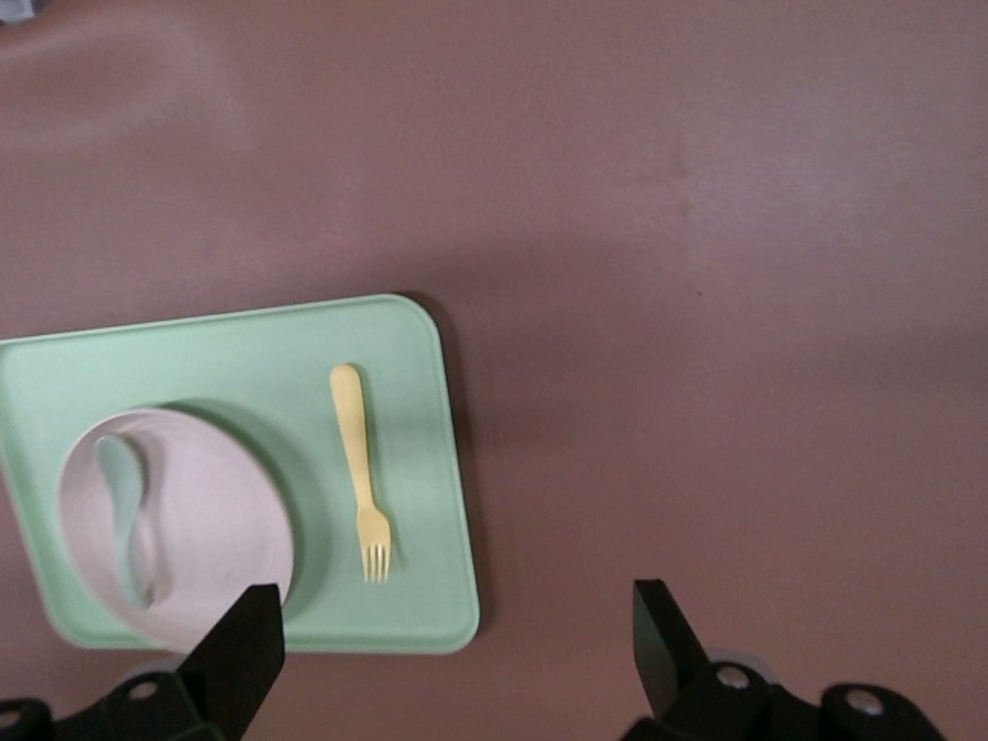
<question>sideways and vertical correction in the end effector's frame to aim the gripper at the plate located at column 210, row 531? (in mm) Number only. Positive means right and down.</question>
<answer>-210, 98</answer>
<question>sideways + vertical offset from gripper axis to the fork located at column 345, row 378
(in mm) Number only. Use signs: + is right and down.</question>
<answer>-93, -26</answer>
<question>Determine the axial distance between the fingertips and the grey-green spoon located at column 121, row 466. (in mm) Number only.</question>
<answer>282</answer>
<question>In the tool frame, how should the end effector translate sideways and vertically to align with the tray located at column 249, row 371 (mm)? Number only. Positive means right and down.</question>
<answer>-166, -30</answer>
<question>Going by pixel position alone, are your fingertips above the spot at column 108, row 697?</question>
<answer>yes</answer>
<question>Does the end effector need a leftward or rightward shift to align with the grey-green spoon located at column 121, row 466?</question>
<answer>left</answer>
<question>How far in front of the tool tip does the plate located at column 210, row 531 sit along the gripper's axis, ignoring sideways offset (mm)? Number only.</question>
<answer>291</answer>
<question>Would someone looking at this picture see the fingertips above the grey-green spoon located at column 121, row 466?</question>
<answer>no</answer>
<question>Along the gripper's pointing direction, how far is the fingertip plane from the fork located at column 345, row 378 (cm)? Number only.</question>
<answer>25.6</answer>
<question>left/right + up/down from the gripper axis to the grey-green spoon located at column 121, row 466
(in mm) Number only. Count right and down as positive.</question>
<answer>-270, 44</answer>
